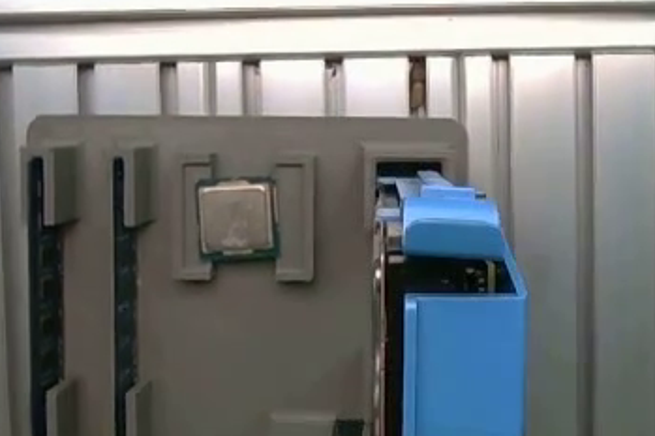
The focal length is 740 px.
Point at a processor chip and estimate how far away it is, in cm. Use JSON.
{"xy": [235, 209], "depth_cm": 33.8}
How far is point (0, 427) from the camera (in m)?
0.362
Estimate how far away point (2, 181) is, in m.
0.358
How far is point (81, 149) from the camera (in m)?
0.349
